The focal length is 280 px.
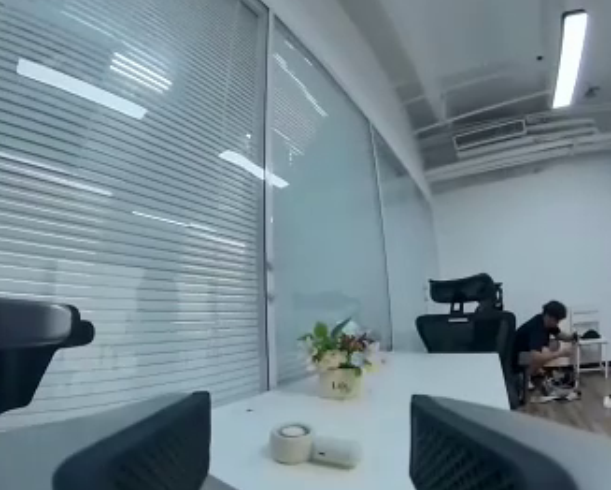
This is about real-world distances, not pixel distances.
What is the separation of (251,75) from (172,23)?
339 mm

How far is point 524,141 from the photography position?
2898mm

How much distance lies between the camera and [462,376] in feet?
2.48

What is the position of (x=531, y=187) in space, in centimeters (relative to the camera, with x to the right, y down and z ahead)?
(303.5, -79.7, 316.3)

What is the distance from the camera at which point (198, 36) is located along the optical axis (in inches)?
30.94

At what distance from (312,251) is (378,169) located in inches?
45.55

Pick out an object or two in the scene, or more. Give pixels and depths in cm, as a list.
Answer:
- fan (311, 446): 35.9 cm

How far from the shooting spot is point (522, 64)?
232.9 centimetres

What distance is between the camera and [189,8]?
0.77 metres

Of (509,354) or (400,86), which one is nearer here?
(509,354)

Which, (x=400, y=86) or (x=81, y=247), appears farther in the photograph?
(x=400, y=86)

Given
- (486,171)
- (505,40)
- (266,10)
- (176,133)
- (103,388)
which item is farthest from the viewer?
(486,171)

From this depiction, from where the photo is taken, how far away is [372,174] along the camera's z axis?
6.087 ft

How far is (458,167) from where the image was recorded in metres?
3.46

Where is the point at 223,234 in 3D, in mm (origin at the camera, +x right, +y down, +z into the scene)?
(-224, -29, 749)

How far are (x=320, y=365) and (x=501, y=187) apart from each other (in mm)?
3976

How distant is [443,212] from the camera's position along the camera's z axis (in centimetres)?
384.2

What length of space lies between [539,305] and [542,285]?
0.26 meters
